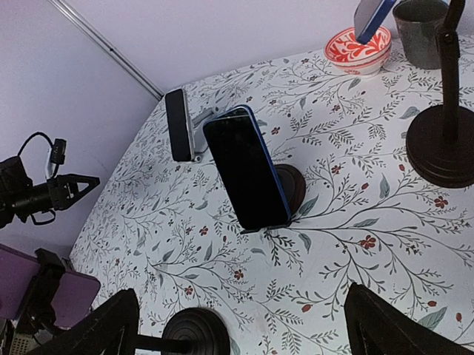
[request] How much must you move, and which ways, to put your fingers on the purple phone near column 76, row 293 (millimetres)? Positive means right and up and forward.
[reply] -163, -104, 68
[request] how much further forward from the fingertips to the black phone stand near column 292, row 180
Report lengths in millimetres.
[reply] 229
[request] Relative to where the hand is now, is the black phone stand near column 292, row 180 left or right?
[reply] right
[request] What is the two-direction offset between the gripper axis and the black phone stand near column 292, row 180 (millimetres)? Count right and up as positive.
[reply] 70, -57
